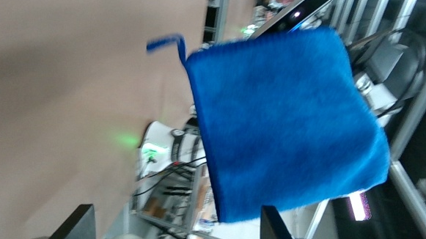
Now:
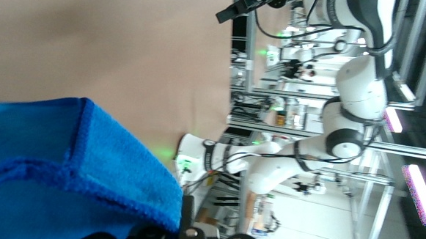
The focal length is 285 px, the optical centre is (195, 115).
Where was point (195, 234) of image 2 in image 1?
on the gripper
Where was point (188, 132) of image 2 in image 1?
[155, 120]
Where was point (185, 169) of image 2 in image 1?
[149, 159]
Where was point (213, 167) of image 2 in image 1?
[180, 158]
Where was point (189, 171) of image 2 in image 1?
[154, 161]
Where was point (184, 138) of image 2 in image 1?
[151, 125]
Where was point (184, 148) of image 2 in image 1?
[150, 136]
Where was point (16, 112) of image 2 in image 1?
moved
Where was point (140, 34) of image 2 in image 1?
[119, 6]
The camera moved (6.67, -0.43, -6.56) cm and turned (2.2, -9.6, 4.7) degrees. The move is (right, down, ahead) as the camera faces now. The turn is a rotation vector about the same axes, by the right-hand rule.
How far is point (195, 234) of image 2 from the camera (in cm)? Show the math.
Same point in image 1: it moves with the camera, so can't triangulate
Depth ≈ 11.8 cm
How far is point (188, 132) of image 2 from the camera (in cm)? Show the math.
Same point in image 1: (155, 120)
Lens distortion: small
Without the rotation = (155, 120) rotated by (-2.2, 9.6, -4.7) degrees = (204, 132)
Disparity in x = 204 − 188 = 16 px
Pixels from centre = 204 − 195 = 9 px
Depth = (focal length × move right − pixels from centre × move ahead) / disparity = (285 × 6.67 − 9 × (-6.56)) / 16 = (1900.95 − (-59.04)) / 16 = 1959.99 / 16 = 122.5 cm
